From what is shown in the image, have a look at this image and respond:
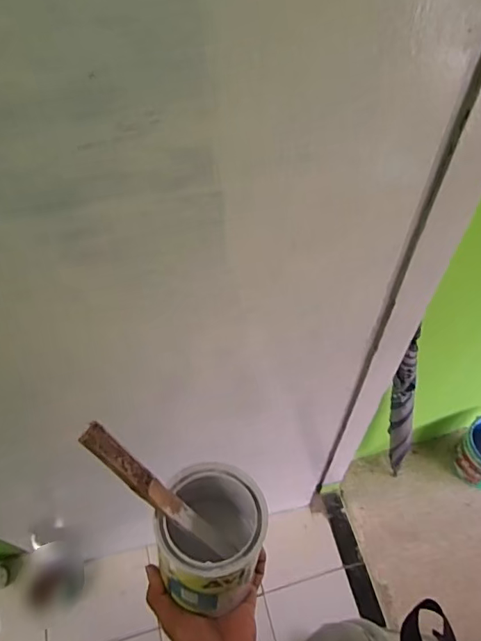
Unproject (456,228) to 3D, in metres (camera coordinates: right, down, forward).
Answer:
(0.270, -0.115, 0.592)

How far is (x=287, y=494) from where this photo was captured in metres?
1.505

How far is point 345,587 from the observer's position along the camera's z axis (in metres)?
1.400

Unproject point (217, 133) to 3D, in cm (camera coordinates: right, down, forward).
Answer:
(-1.8, -15.1, 38.3)

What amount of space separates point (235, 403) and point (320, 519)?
0.788 metres

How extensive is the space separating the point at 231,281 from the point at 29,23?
1.017ft

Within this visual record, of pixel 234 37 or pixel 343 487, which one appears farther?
pixel 343 487

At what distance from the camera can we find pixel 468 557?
1.449 m

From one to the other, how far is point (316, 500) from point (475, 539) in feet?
1.652

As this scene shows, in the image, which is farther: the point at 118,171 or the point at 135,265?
the point at 135,265

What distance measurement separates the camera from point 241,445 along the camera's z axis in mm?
937

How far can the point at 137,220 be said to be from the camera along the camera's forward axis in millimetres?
449

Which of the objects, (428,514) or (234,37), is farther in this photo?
(428,514)

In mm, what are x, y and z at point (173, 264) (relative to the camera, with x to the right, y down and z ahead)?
(-72, -60, 508)

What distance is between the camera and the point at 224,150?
397mm

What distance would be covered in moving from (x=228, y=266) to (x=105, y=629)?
4.636ft

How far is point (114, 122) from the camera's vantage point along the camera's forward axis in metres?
0.360

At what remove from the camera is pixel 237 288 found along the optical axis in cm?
56.1

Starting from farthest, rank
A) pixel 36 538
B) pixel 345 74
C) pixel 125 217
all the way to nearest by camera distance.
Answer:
pixel 36 538 → pixel 125 217 → pixel 345 74

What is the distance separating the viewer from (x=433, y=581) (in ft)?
4.606

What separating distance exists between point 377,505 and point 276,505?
0.346 m

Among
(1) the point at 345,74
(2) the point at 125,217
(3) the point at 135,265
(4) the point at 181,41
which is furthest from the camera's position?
(3) the point at 135,265

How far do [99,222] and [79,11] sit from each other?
0.178 meters
